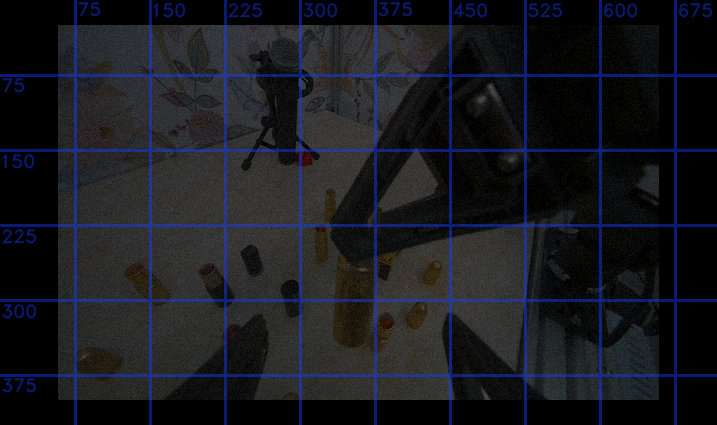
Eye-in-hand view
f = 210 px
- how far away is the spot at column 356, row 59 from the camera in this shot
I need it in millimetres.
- 729 mm
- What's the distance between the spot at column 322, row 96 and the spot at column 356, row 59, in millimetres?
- 173 mm
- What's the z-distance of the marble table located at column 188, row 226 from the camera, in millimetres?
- 346 mm
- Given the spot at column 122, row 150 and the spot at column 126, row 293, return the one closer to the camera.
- the spot at column 126, row 293
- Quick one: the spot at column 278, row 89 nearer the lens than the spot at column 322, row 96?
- yes
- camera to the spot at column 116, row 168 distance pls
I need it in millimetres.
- 448 mm
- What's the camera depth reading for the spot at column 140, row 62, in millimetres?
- 410 mm
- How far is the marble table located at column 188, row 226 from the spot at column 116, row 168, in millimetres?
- 276 mm
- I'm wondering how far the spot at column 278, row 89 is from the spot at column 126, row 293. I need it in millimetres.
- 335 mm
